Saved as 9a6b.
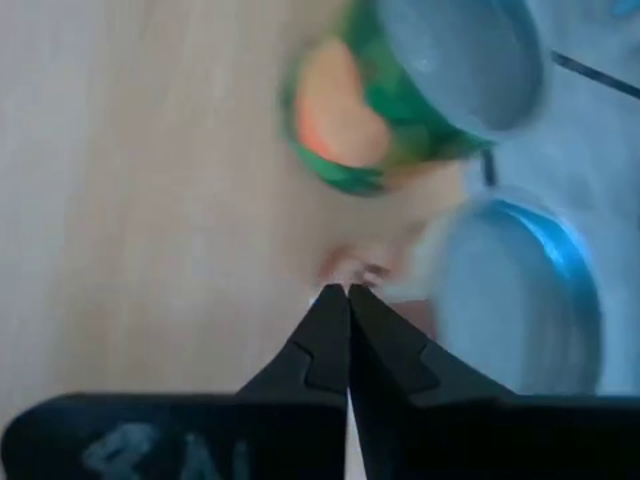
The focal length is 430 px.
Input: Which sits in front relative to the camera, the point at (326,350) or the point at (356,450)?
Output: point at (326,350)
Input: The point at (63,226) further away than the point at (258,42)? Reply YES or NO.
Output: NO
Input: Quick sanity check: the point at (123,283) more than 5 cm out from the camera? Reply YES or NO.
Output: YES
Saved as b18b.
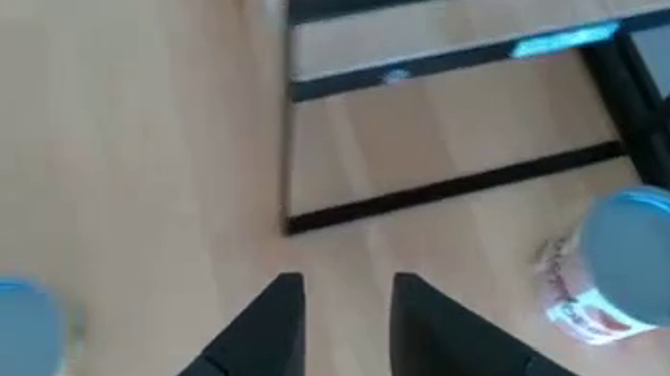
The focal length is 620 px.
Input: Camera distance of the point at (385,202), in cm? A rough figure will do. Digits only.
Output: 34
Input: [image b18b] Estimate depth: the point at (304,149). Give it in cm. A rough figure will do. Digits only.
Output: 34
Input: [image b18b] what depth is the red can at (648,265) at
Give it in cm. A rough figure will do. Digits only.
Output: 28
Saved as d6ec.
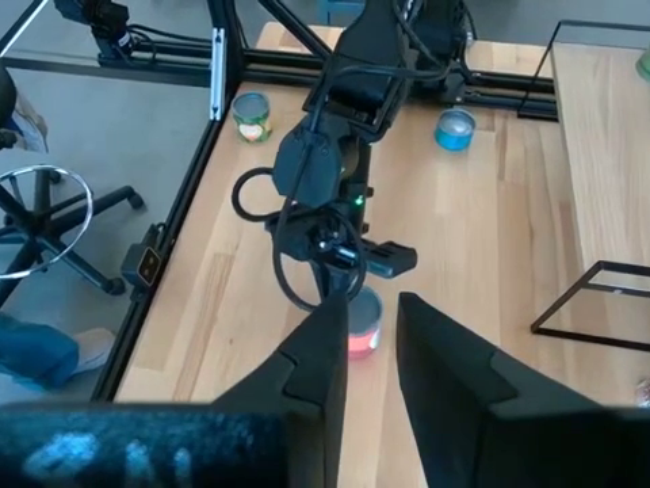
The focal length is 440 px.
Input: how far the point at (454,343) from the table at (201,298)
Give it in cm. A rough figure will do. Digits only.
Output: 57
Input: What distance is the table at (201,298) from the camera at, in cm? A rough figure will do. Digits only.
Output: 61
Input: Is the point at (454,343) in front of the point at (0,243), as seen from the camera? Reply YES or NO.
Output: YES
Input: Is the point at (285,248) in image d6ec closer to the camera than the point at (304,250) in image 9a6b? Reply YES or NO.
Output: NO
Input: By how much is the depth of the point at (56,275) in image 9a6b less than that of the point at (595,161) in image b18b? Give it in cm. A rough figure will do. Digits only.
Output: 26
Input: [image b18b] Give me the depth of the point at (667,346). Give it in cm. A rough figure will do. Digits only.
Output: 32
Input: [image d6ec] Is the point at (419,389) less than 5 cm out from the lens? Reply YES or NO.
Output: NO
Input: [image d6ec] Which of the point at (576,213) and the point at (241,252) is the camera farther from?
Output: point at (241,252)
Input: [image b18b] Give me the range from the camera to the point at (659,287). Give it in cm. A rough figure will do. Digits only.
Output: 28
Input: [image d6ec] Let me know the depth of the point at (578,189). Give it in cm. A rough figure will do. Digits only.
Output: 51
